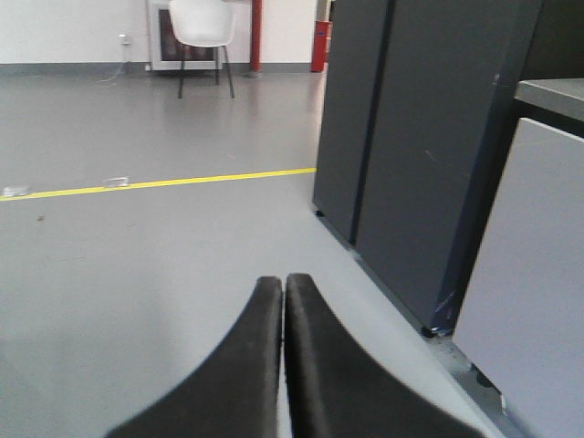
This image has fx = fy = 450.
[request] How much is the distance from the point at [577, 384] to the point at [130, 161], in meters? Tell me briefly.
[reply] Around 2.25 m.
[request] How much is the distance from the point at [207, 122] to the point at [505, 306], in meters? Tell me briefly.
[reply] Around 2.55 m.
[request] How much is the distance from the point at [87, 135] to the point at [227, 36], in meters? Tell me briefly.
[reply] Around 1.59 m.
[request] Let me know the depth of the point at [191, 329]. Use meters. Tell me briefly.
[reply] Roughly 1.38 m from the viewpoint.
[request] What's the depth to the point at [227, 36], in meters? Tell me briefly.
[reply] About 3.86 m from the camera.
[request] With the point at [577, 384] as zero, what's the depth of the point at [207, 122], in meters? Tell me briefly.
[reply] Looks like 2.33 m.
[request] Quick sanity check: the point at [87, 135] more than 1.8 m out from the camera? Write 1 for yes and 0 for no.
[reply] 1
